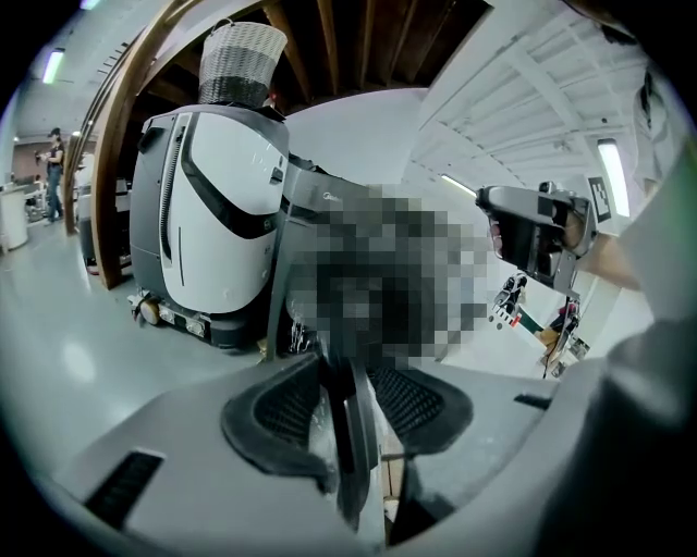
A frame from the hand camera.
Query: What's the range from the camera to the white-and-grey machine at (219, 208) (cm)?
Result: ~46.9 centimetres
Query: What's the range from the camera to the surface at (209, 269) (cm)?
Result: ~52.9 centimetres
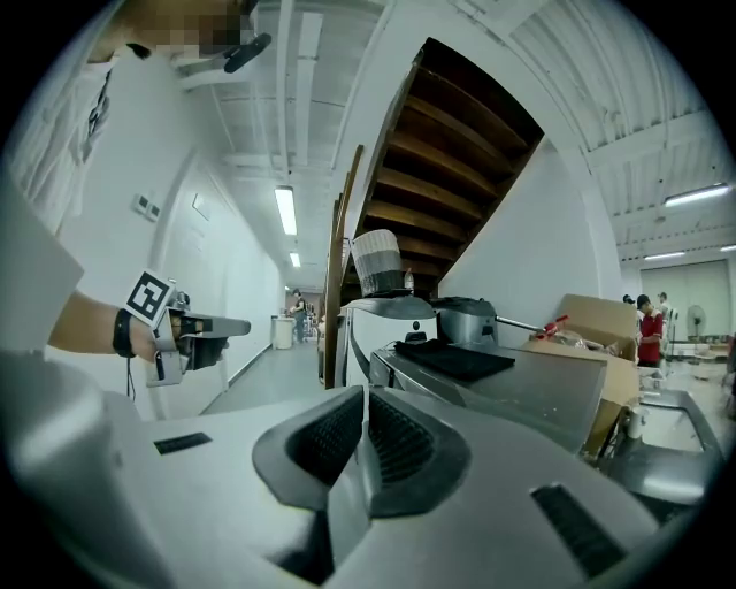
Query: What's the range from the camera to the wooden staircase at (449, 151) (cm)?
Result: ~104.1 centimetres
Query: What's the range from the camera to the surface at (330, 353) (cm)?
Result: ~188.6 centimetres
